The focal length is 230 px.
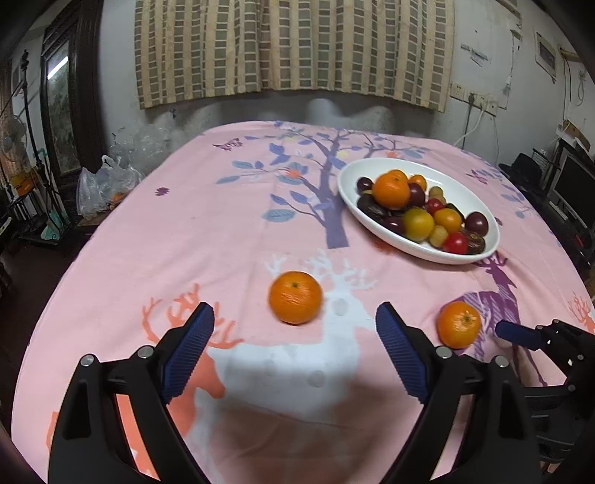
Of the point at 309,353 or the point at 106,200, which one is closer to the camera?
the point at 309,353

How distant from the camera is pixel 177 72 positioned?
69.6cm

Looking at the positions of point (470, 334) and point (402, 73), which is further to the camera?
point (402, 73)

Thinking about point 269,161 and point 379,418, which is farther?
point 269,161

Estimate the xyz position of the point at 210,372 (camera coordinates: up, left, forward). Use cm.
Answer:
(-9.6, 6.3, 14.5)

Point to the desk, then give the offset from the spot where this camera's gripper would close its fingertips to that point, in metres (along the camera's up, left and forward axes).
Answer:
[222,223], offset (0.062, 0.088, 0.141)

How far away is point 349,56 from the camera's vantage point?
64.4cm

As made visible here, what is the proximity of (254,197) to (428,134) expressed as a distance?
1039 millimetres

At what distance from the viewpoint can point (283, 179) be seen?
1.171 feet

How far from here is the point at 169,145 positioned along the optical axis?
102.4 cm

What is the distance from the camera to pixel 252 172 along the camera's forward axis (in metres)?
0.38

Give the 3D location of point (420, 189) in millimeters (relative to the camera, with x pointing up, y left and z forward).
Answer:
(76, -174, 275)

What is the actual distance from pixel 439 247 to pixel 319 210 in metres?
0.16

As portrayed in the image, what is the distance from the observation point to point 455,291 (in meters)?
0.19

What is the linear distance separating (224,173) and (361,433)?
1.312ft

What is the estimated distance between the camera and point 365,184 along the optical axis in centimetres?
30.4

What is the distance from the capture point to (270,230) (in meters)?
0.27

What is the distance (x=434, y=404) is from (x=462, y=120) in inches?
50.94
